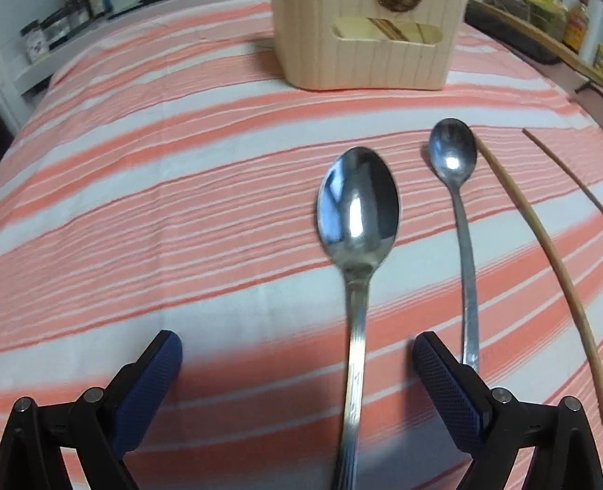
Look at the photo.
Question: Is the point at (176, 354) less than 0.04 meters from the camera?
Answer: No

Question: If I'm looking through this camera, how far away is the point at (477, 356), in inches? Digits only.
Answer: 4.2

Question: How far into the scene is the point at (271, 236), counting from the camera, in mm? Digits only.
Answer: 142

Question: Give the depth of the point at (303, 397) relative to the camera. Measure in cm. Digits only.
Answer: 10.2

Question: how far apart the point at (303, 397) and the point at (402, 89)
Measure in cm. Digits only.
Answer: 25.4

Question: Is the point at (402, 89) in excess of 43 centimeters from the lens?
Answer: No

